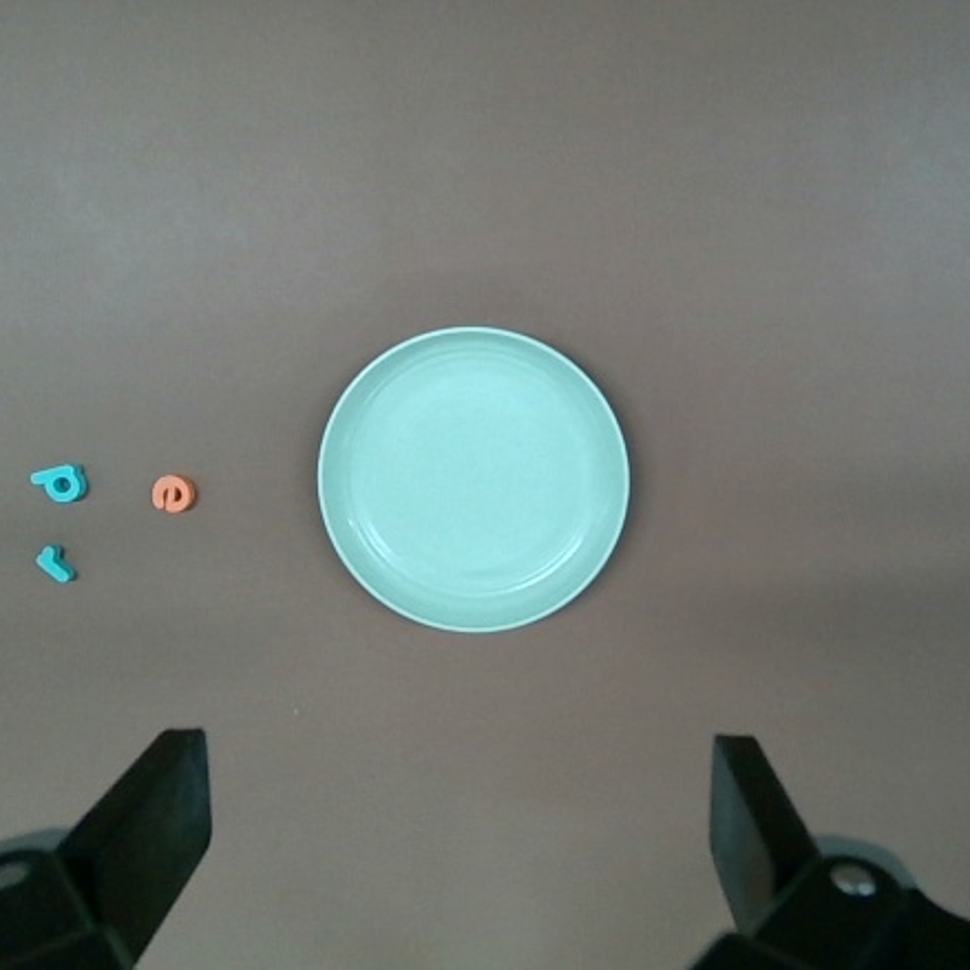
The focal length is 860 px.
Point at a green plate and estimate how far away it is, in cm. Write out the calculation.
Location: (471, 460)
Edges: (319, 479), (628, 479)
Span in pixels = 628 − 319 = 309 px
Actual span ≈ 19.8 cm
Distance = focal length × actual span ÷ span in pixels = 860 × 19.8 ÷ 309 = 55.1 cm
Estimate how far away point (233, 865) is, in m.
0.62
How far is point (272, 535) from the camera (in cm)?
58.2
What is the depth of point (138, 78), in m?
0.54
